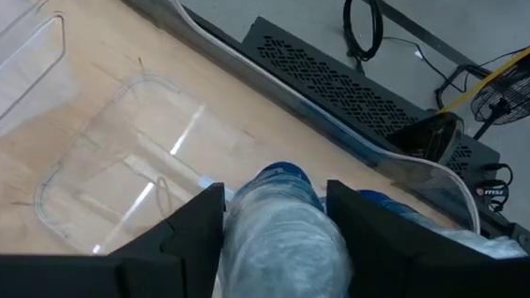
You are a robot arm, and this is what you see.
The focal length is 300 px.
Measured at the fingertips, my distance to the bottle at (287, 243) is 1.5 in.
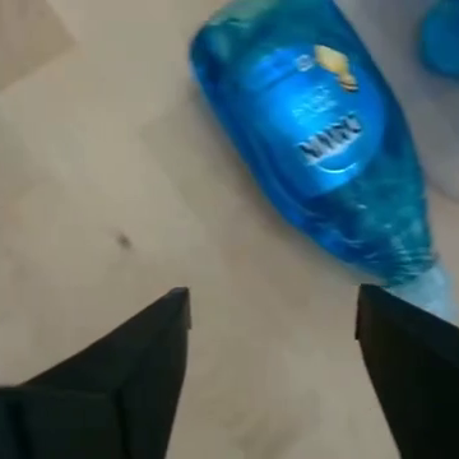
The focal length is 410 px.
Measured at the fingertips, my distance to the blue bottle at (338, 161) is 3.4 in.
